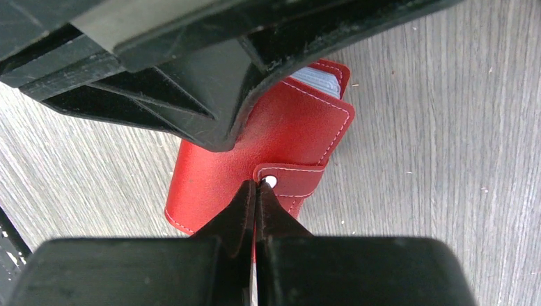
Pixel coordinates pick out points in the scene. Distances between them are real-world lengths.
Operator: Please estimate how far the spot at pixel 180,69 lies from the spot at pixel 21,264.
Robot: 24.1 cm
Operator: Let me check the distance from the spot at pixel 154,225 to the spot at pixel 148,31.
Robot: 18.7 cm
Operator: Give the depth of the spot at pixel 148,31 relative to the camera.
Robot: 3.9 cm
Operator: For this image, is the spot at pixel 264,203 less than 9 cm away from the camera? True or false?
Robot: False
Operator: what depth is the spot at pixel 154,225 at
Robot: 20.2 cm
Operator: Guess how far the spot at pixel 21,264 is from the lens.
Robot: 22.1 cm
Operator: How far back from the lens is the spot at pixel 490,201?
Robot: 18.7 cm
